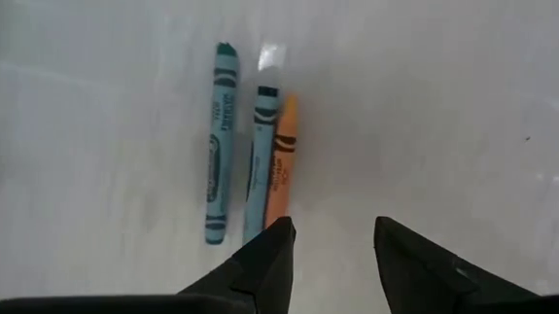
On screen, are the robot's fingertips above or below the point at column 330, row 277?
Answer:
Above.
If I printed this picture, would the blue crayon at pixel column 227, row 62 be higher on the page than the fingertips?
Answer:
Yes.
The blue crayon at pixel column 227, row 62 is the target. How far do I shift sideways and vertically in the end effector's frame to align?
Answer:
Left by 4.3 centimeters, up by 5.6 centimeters.
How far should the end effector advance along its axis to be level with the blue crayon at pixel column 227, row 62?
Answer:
Approximately 4.5 centimeters.
